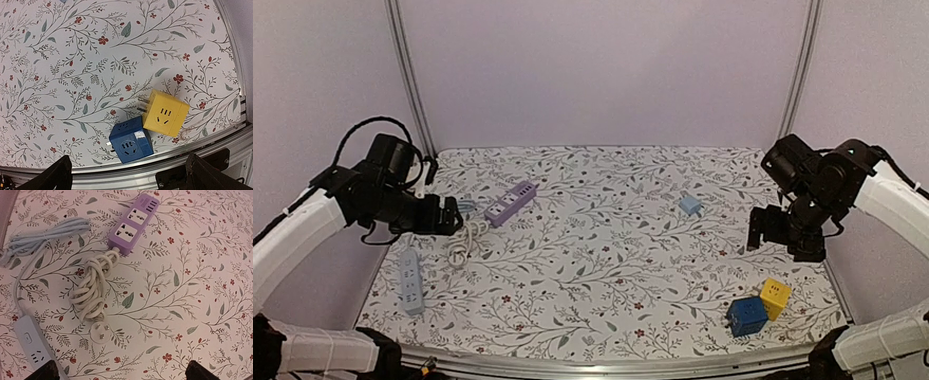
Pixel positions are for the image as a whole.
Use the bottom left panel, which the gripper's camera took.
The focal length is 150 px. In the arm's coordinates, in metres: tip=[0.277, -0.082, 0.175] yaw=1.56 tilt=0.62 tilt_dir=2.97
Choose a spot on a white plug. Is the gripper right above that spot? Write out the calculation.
White plug: pixel (100, 332)
Going straight down, the gripper lands at: (110, 340)
Offset right in the image ≈ -0.019 m
Offset up in the image ≈ 0.013 m
Image right, in the arm's axes = (cos(yaw), sin(yaw)) = (cos(1.56), sin(1.56)) = (0.011, 1.000)
Image up, in the arm's axes = (-sin(yaw), cos(yaw)) = (-1.000, 0.011)
Move = offset right * image right + offset up * image up = -0.019 * (0.011, 1.000) + 0.013 * (-1.000, 0.011) = (-0.013, -0.019) m
Goal = tip + move = (0.277, -0.082) + (-0.013, -0.019) = (0.264, -0.101) m
Distance to move = sqrt((-0.013)^2 + (-0.019)^2) = 0.023 m
Lined up (within 0.02 m)? 0.023 >= 0.02, so no
